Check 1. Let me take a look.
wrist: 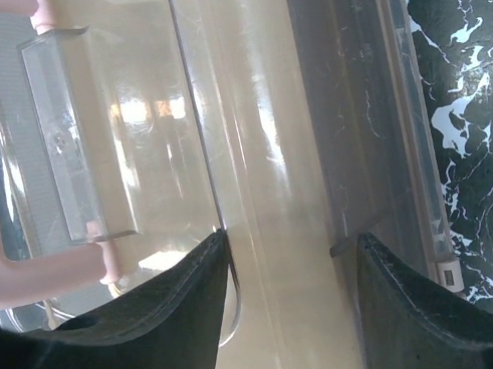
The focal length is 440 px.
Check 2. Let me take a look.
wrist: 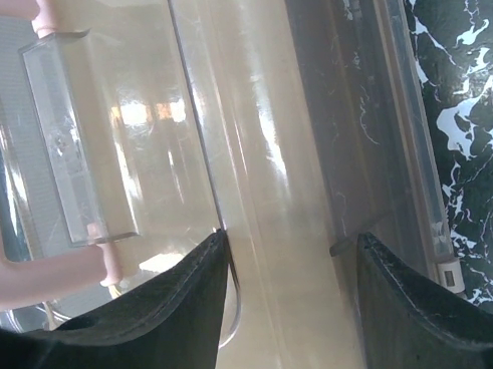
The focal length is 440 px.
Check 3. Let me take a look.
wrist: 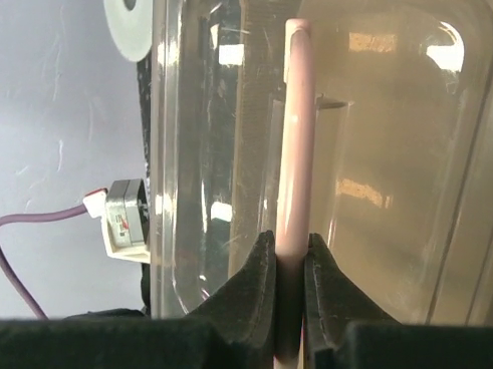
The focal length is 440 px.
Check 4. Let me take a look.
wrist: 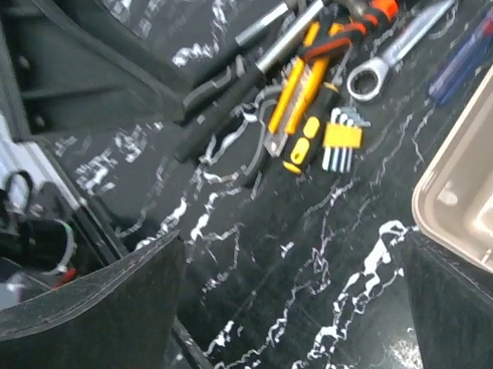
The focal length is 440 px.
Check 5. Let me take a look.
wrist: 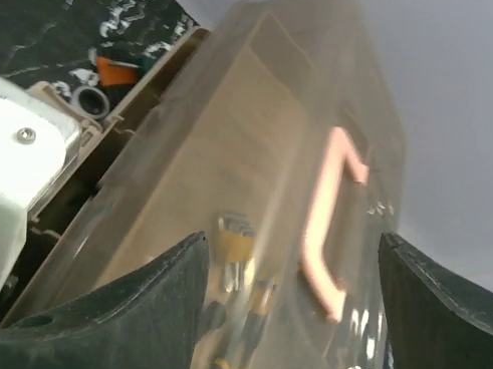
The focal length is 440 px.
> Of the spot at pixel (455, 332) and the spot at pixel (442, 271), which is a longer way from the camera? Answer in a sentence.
The spot at pixel (442, 271) is further away.
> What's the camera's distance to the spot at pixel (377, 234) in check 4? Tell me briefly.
Roughly 352 mm.
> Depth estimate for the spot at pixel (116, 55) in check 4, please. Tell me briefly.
Close to 236 mm.
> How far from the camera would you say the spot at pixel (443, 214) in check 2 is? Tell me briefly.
About 304 mm from the camera.
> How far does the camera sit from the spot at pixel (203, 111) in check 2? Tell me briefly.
151 mm from the camera.
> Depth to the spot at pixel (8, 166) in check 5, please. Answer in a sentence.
That's 160 mm.
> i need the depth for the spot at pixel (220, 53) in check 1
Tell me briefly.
Looks like 139 mm.
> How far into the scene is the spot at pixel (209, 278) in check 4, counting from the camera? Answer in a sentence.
The spot at pixel (209, 278) in check 4 sits about 436 mm away.
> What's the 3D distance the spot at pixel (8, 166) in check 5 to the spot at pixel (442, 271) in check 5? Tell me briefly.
Best guess: 144 mm.
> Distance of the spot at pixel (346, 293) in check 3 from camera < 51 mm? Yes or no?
no
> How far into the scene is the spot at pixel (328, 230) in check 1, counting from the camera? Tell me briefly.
Roughly 133 mm from the viewpoint.
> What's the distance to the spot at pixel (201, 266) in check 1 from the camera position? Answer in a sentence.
It's about 111 mm away.
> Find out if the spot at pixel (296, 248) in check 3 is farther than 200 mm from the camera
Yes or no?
no
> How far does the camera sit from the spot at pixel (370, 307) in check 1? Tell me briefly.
Roughly 115 mm from the viewpoint.
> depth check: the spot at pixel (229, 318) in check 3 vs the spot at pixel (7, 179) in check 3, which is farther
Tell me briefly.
Farther: the spot at pixel (7, 179) in check 3
